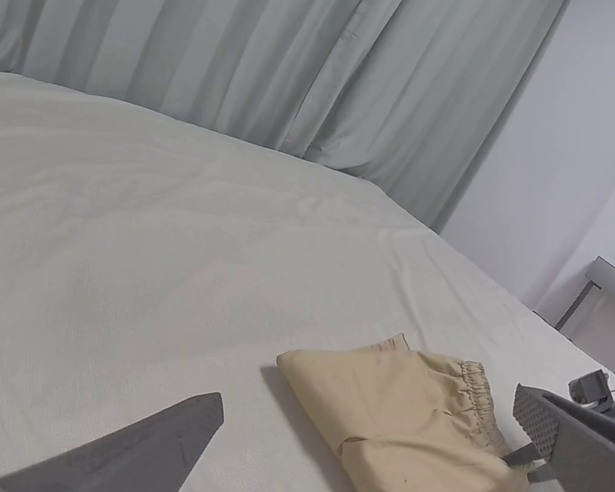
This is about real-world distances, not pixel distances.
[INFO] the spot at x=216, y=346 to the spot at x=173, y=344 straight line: 1.7 inches
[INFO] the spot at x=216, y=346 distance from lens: 11.9 inches
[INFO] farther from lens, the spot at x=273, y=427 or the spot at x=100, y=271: the spot at x=100, y=271
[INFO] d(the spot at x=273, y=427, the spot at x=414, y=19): 60.4 inches
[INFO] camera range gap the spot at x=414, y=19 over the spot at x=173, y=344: 33.8 inches
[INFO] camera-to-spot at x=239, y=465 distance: 8.3 inches
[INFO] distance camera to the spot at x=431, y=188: 74.1 inches
